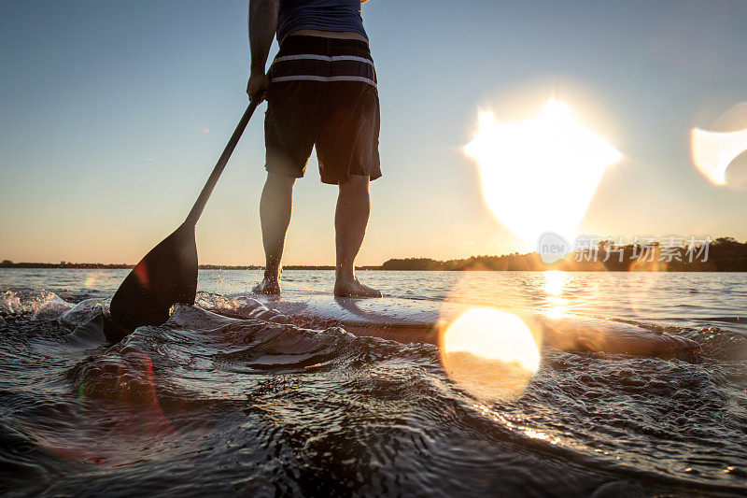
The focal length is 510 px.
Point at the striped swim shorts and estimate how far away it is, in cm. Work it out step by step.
Pixel: (322, 108)
Edge pixels: (317, 37), (328, 181)
Apparent size = √((328 − 317)² + (181 − 37)²) = 144 px
True size ≈ 49.9 cm
Distance from the camera = focal length × true size ÷ apparent size = 510 × 49.9 ÷ 144 = 176.7 cm
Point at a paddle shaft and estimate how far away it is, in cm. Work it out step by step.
Pixel: (219, 166)
Edge pixels: (190, 223), (254, 101)
Apparent size = √((254 − 190)² + (223 − 101)²) = 138 px
True size ≈ 44.4 cm
Distance from the camera = focal length × true size ÷ apparent size = 510 × 44.4 ÷ 138 = 164.1 cm
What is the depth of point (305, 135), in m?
1.77
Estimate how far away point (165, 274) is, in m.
1.45
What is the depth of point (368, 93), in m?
1.76
